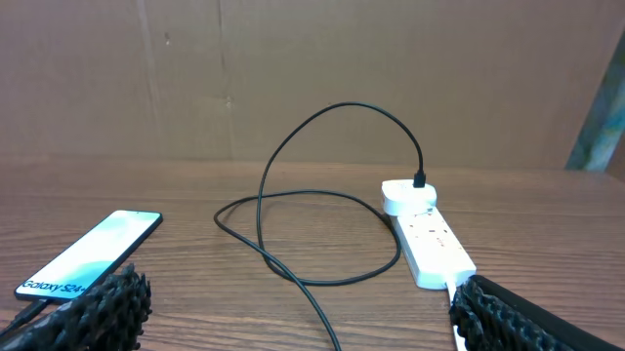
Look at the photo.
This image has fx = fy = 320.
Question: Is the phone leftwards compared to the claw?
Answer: Yes

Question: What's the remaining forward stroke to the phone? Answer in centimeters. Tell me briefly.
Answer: I'd say 21.8cm.

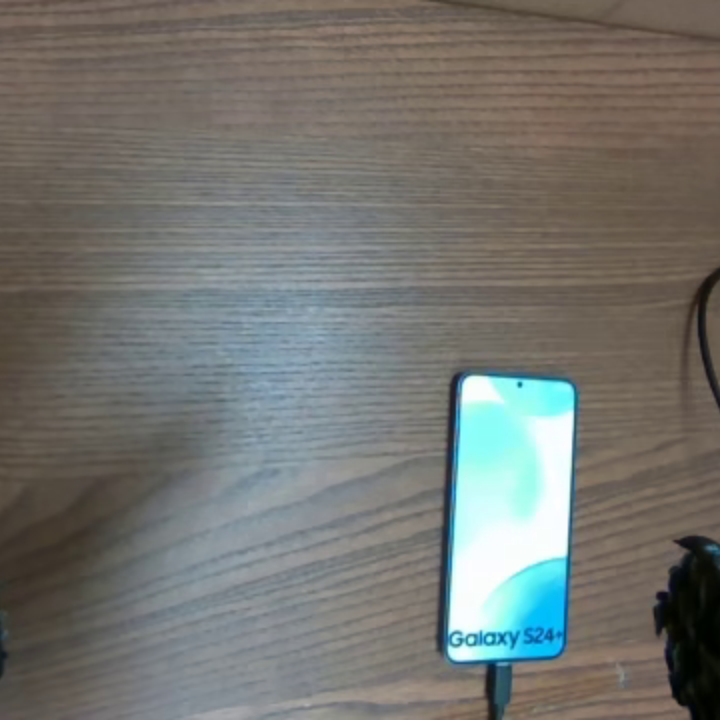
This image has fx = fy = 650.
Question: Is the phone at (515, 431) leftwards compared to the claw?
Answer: No

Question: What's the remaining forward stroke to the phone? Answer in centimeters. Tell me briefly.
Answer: I'd say 23.5cm.

